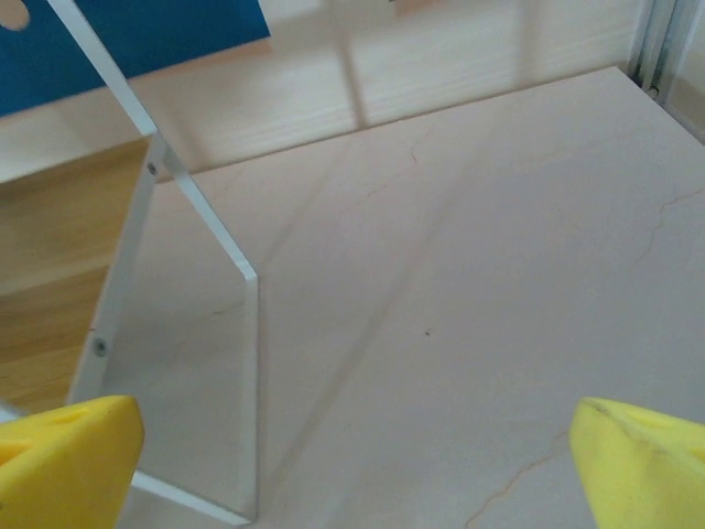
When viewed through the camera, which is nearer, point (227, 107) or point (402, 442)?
point (402, 442)

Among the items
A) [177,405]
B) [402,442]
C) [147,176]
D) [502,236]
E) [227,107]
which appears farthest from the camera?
[227,107]

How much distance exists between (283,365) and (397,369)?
0.291 ft

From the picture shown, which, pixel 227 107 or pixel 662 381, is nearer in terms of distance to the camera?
pixel 662 381

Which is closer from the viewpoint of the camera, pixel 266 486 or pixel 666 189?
pixel 266 486

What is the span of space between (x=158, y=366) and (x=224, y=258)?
120 millimetres

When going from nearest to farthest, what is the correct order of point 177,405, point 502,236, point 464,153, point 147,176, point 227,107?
point 147,176 → point 177,405 → point 502,236 → point 464,153 → point 227,107

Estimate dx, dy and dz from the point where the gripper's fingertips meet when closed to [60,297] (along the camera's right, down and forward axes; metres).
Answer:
(-0.132, -0.019, 0.099)

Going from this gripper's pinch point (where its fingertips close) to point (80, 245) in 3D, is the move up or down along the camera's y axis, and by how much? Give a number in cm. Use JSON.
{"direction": "up", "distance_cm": 4.3}

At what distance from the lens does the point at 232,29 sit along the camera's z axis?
16.92 inches

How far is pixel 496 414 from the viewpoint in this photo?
273 mm

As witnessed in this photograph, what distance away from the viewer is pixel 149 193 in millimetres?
247

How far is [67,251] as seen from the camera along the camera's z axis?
0.706 feet

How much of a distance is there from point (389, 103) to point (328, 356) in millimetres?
317

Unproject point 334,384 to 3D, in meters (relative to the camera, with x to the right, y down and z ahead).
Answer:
(-0.012, 0.087, 0.314)

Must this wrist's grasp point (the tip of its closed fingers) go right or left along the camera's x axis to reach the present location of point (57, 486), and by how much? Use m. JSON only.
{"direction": "left", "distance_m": 0.049}

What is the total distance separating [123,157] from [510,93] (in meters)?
0.417

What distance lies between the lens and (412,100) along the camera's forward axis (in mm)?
503

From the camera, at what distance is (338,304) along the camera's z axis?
0.359 meters

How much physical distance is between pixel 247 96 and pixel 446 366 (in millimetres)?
366

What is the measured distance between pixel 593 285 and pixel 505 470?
0.150 m

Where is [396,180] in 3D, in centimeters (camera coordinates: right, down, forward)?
(4.7, -8.6, 44.4)

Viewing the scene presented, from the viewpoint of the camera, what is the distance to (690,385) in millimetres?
257

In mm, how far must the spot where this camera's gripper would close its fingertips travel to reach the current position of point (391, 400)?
212

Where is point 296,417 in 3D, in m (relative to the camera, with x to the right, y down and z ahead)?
(-0.038, 0.107, 0.304)

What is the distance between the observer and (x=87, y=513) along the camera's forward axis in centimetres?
7.8

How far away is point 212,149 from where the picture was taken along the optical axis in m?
0.529
